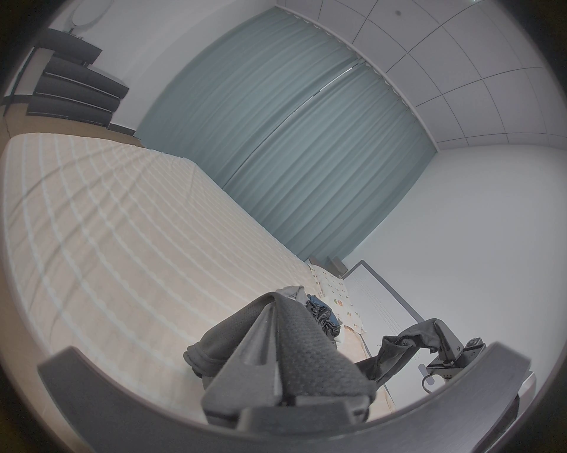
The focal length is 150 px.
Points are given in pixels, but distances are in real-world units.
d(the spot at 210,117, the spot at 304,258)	204 centimetres
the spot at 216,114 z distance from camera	144 centimetres
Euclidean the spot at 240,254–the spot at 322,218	125 centimetres
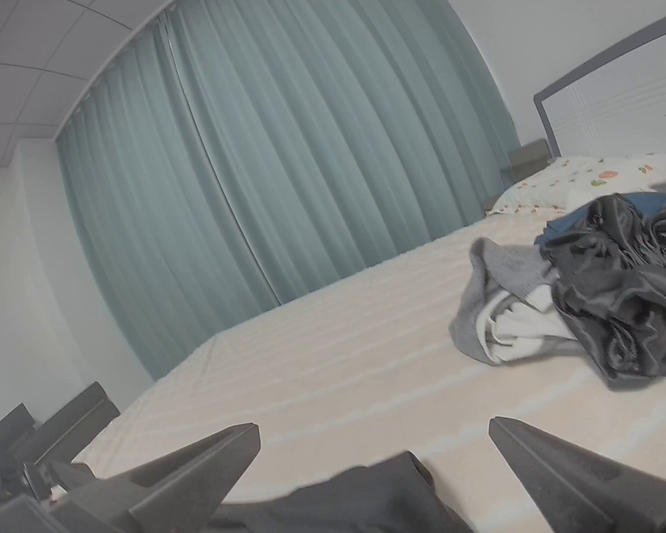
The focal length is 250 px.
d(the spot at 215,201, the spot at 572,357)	173 centimetres
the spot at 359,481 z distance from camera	14 centimetres
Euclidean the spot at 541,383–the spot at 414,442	13 centimetres
